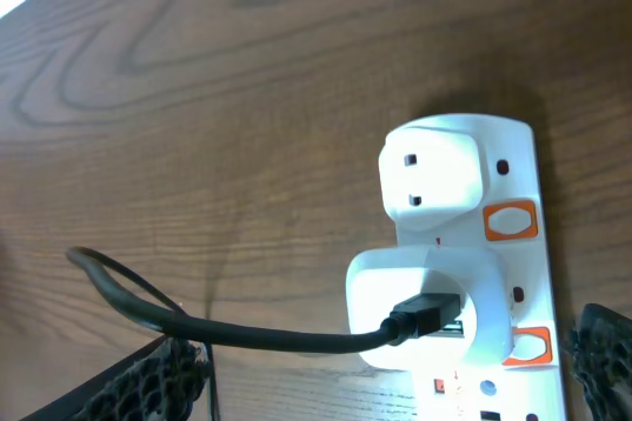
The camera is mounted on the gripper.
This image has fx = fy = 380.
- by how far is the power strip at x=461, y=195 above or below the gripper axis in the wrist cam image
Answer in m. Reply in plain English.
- Approximately 0.009 m up.
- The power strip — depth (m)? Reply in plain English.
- 0.164 m.
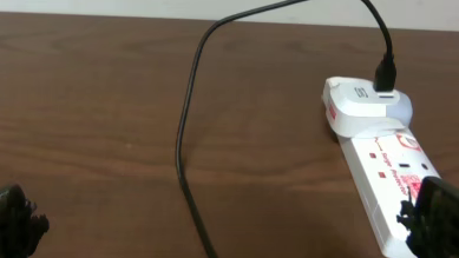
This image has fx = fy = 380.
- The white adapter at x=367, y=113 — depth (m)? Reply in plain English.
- 0.328 m.
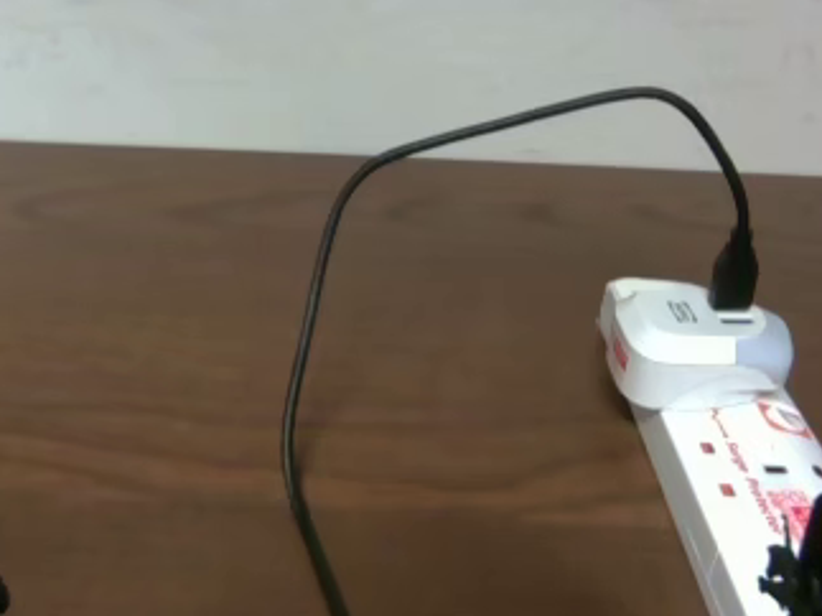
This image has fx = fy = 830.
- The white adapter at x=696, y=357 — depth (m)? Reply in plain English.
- 0.328 m.
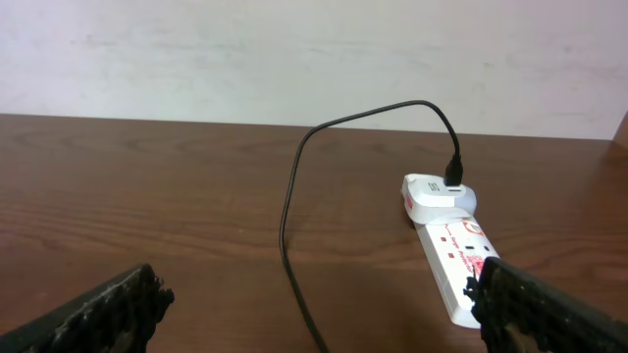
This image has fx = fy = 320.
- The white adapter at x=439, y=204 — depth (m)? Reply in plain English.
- 0.328 m.
